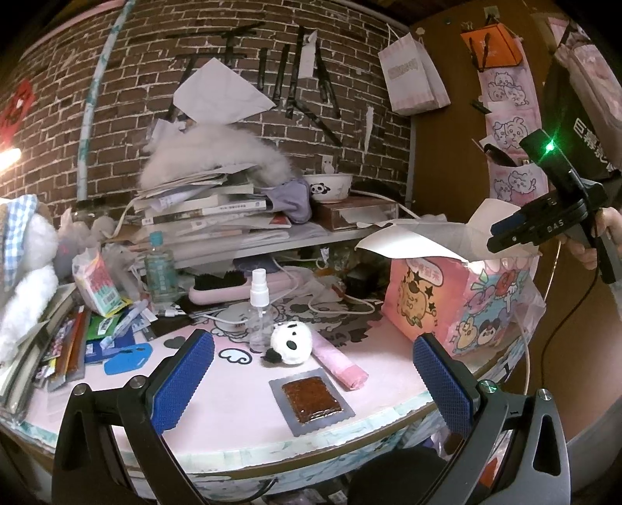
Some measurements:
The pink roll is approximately 2.6 centimetres in width.
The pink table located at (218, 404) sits 18.3 centimetres from the camera.
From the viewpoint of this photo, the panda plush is 24.6 centimetres away.
